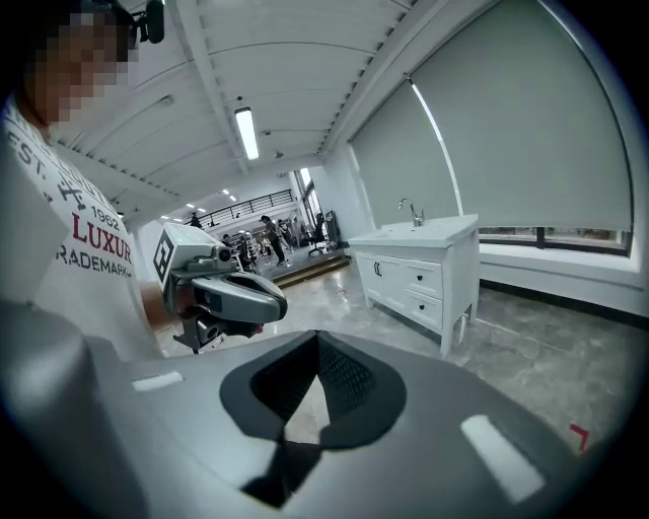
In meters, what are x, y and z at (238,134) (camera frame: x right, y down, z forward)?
(-1.243, -1.839, 1.768)

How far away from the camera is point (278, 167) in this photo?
139.65 inches

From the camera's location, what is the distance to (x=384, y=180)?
2436 mm

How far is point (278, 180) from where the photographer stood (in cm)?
481.3

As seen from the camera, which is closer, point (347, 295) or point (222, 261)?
point (222, 261)

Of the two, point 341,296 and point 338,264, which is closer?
point 341,296

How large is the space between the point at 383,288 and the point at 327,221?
3643 mm

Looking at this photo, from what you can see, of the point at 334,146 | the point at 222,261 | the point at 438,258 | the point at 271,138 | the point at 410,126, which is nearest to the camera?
the point at 222,261

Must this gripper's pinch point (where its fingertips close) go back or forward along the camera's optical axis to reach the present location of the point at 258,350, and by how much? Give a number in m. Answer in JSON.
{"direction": "back", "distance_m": 0.035}

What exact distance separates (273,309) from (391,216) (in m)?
2.912

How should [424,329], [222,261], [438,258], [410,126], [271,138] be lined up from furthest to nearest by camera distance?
1. [271,138]
2. [410,126]
3. [424,329]
4. [438,258]
5. [222,261]

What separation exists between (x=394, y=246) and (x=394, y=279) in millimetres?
282

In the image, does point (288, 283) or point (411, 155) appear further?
point (288, 283)

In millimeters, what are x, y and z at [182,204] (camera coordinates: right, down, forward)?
(-3504, -1318, 2942)

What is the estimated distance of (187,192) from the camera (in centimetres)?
288.7

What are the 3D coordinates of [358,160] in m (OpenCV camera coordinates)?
(0.768, -2.010, 2.853)

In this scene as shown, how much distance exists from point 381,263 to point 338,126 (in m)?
2.974

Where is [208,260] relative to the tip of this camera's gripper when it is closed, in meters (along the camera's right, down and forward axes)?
(-0.133, -0.049, 0.058)

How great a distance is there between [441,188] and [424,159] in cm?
44.5

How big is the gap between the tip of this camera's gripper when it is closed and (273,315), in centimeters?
4.6

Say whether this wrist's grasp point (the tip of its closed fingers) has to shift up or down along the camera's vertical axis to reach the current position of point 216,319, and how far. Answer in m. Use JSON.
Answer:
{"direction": "down", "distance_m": 0.025}

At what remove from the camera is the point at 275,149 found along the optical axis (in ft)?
9.626

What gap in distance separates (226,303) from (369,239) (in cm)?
126.5

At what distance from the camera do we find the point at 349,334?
1.393 metres

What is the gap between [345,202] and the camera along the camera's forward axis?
11.728 ft

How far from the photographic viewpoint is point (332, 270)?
3.502m

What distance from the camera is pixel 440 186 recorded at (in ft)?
5.065
